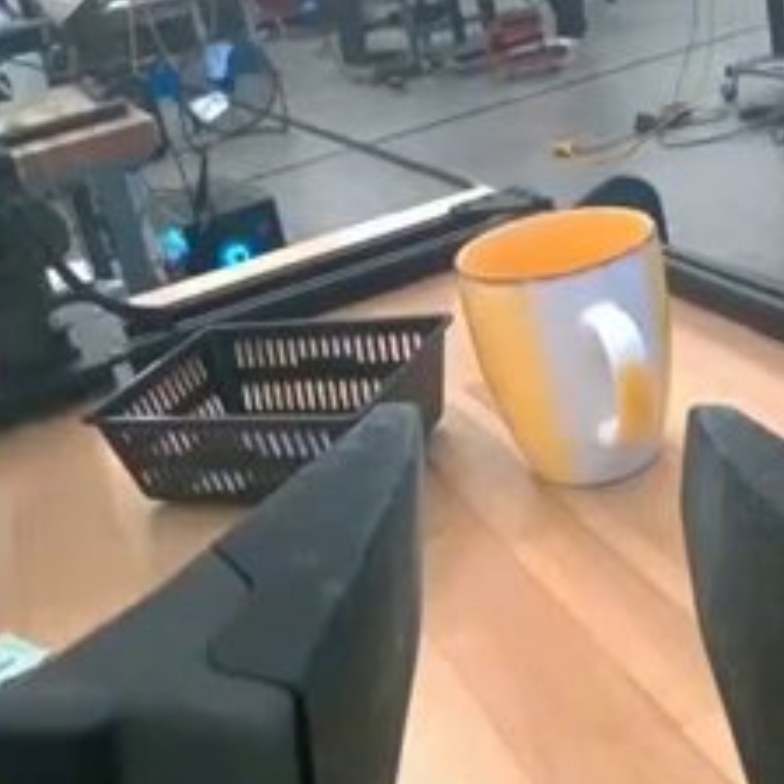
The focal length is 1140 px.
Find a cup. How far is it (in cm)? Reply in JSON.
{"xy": [565, 278], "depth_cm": 44.5}
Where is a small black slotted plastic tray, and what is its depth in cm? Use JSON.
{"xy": [260, 390], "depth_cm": 63.0}
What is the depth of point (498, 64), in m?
4.979
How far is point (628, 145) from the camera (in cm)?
395.0
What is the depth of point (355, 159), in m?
4.155
